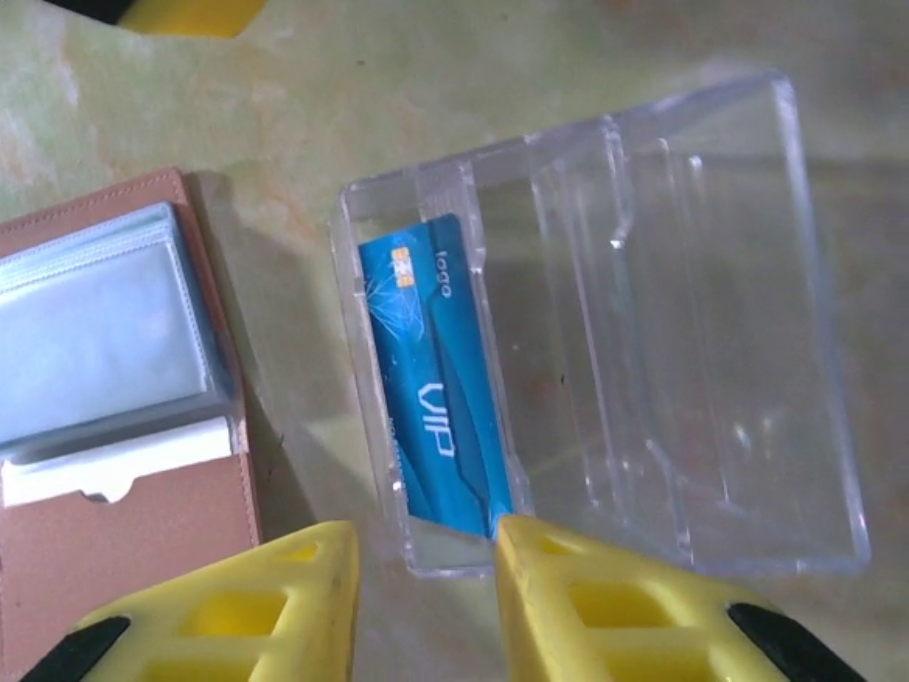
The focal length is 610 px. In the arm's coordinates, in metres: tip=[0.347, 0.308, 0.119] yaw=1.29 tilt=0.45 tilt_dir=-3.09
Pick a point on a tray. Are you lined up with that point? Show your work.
Tray: at (692, 372)
Where the gripper would land: (466, 445)
Gap right in the image ~ 0.065 m
Gap up in the image ~ 0.015 m
Image right, in the arm's axes = (cos(yaw), sin(yaw)) = (cos(1.29), sin(1.29)) = (0.277, 0.961)
Image up, in the arm's axes = (-sin(yaw), cos(yaw)) = (-0.961, 0.277)
Move = gap right * image right + gap up * image up = 0.065 * (0.277, 0.961) + 0.015 * (-0.961, 0.277) = (0.004, 0.067) m
Target = tip + move = (0.347, 0.308) + (0.004, 0.067) = (0.351, 0.375) m
Distance to move = sqrt(0.004**2 + 0.067**2) = 0.067 m
Lined up (within 0.02 m)? 0.067 >= 0.02, so no
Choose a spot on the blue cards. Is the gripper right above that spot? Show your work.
Blue cards: at (429, 389)
Where the gripper would land: (466, 445)
Gap right in the image ~ -0.011 m
Gap up in the image ~ 0.013 m
Image right, in the arm's axes = (cos(yaw), sin(yaw)) = (cos(1.29), sin(1.29)) = (0.277, 0.961)
Image up, in the arm's axes = (-sin(yaw), cos(yaw)) = (-0.961, 0.277)
Move = gap right * image right + gap up * image up = -0.011 * (0.277, 0.961) + 0.013 * (-0.961, 0.277) = (-0.016, -0.007) m
Target = tip + move = (0.347, 0.308) + (-0.016, -0.007) = (0.331, 0.301) m
Distance to move = sqrt((-0.016)**2 + (-0.007)**2) = 0.017 m
Lined up (within 0.02 m)? 0.017 < 0.02, so yes
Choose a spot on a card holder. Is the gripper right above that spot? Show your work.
Card holder: at (118, 558)
Where the gripper would land: (466, 445)
Gap right in the image ~ -0.121 m
Gap up in the image ~ -0.046 m
Image right, in the arm's axes = (cos(yaw), sin(yaw)) = (cos(1.29), sin(1.29)) = (0.277, 0.961)
Image up, in the arm's axes = (-sin(yaw), cos(yaw)) = (-0.961, 0.277)
Move = gap right * image right + gap up * image up = -0.121 * (0.277, 0.961) + (-0.046) * (-0.961, 0.277) = (0.011, -0.129) m
Target = tip + move = (0.347, 0.308) + (0.011, -0.129) = (0.358, 0.179) m
Distance to move = sqrt(0.011**2 + (-0.129)**2) = 0.129 m
Lined up (within 0.02 m)? 0.129 >= 0.02, so no
